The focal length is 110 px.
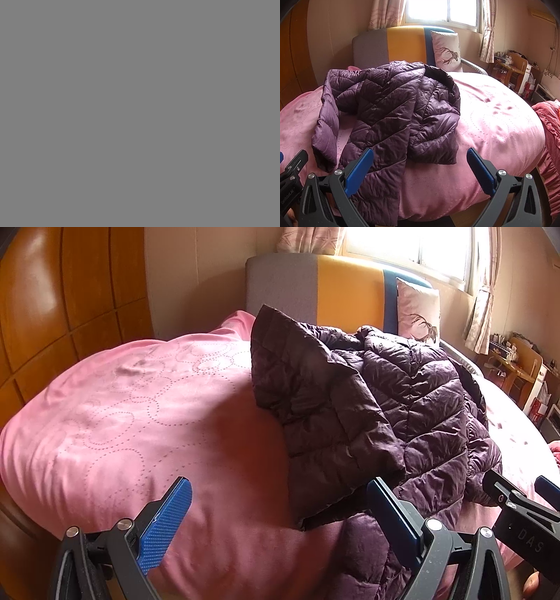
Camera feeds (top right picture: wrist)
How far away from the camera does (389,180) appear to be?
0.494 ft

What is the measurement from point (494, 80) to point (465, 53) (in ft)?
3.664

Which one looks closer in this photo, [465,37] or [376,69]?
[376,69]

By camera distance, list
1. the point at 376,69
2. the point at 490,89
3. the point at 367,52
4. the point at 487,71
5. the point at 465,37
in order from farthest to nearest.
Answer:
the point at 487,71 → the point at 465,37 → the point at 367,52 → the point at 490,89 → the point at 376,69

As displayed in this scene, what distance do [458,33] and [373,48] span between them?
116.7 centimetres

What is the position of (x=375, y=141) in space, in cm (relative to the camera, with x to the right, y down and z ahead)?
(-8.2, 5.1, 19.1)

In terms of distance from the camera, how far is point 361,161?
0.087 meters

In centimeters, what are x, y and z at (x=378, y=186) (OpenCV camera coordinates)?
(-6.7, 11.7, 14.5)

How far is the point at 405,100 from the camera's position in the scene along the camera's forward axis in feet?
0.707

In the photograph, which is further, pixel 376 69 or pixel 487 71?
pixel 487 71

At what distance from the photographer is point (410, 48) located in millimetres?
1010

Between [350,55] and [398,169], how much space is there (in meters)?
1.488

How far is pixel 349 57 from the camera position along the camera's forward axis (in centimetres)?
108.7

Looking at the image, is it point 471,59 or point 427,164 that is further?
point 471,59

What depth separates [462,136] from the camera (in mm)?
246

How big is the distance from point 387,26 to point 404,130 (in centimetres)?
133.7

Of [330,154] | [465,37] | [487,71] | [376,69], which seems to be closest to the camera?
[330,154]

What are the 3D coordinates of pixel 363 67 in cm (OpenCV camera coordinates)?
(-57.3, -48.0, 98.5)

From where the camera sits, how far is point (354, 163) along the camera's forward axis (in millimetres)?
80

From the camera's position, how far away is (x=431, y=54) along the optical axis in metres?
1.066

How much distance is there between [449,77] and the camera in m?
0.309

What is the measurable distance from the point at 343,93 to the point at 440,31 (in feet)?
3.987

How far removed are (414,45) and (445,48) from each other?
1.052ft
